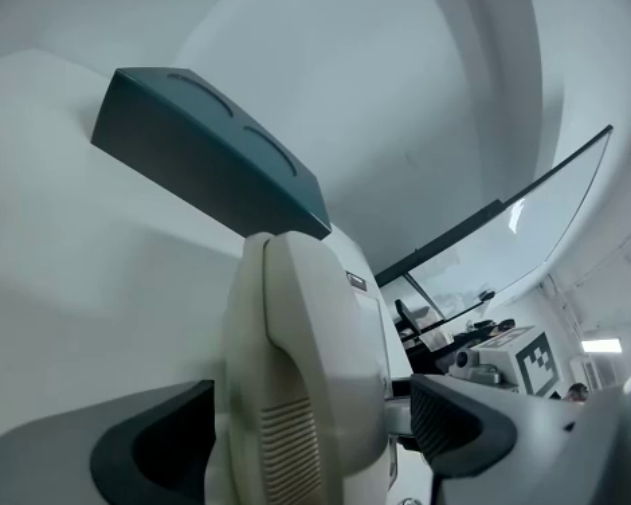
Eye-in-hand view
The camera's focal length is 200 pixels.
Measured from the camera, the surface at (189, 208) is 0.17 m away.
In the real scene, the surface at (220, 292) and the surface at (168, 120) are separated by 0.14 m, point to point.
The distance from the surface at (381, 238) to the surface at (211, 241) is 0.81 m.
The surface at (175, 364) lies at a distance from the surface at (179, 332) of about 0.02 m.
